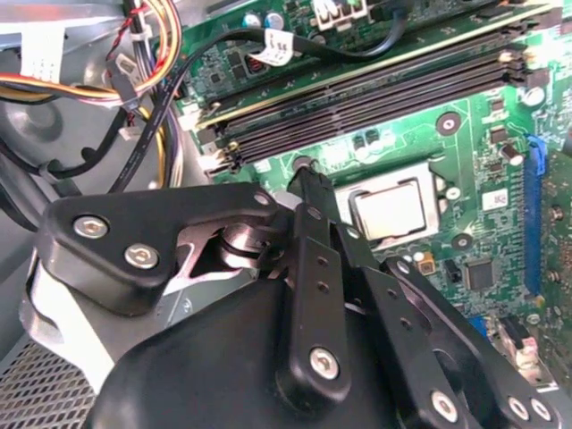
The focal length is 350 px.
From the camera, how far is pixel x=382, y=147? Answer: About 18.5 centimeters
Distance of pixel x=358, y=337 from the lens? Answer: About 8.3 centimeters
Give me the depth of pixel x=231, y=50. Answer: About 16.3 centimeters
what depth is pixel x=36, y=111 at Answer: About 19.4 centimeters
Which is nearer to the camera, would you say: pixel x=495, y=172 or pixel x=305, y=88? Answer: Pixel x=305, y=88
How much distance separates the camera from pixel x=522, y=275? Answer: About 22.4 centimeters
